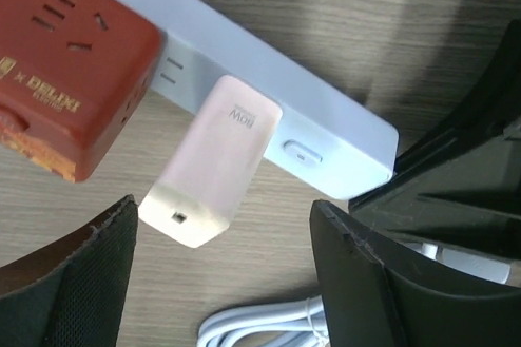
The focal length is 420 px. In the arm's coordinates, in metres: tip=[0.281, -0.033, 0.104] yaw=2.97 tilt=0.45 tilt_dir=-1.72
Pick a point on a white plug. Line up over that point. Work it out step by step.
White plug: pixel (191, 203)
Where the gripper would land: (226, 202)
Offset right in the picture ~ -0.012 m
Offset up in the picture ~ 0.001 m
Picture right, in the arm's axes = (cos(yaw), sin(yaw)) = (cos(2.97), sin(2.97)) = (-0.985, 0.171)
Picture up, in the arm's axes = (-sin(yaw), cos(yaw)) = (-0.171, -0.985)
Move = offset right * picture right + offset up * picture up = -0.012 * (-0.985, 0.171) + 0.001 * (-0.171, -0.985) = (0.012, -0.003) m
New position = tip + move = (0.281, -0.033) + (0.012, -0.003) = (0.293, -0.036) m
Length of the move = sqrt(0.012**2 + (-0.003)**2) = 0.012 m
Lined up before the move (within 0.02 m)? 0.012 < 0.02, so yes
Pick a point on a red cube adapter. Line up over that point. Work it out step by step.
Red cube adapter: pixel (46, 71)
Where the gripper would land: (226, 202)
Offset right in the picture ~ -0.058 m
Offset up in the picture ~ 0.046 m
Picture right, in the arm's axes = (cos(yaw), sin(yaw)) = (cos(2.97), sin(2.97)) = (-0.985, 0.171)
Picture up, in the arm's axes = (-sin(yaw), cos(yaw)) = (-0.171, -0.985)
Move = offset right * picture right + offset up * picture up = -0.058 * (-0.985, 0.171) + 0.046 * (-0.171, -0.985) = (0.049, -0.055) m
New position = tip + move = (0.281, -0.033) + (0.049, -0.055) = (0.330, -0.088) m
Length of the move = sqrt(0.049**2 + (-0.055)**2) = 0.074 m
Lined up before the move (within 0.02 m)? 0.074 >= 0.02, so no
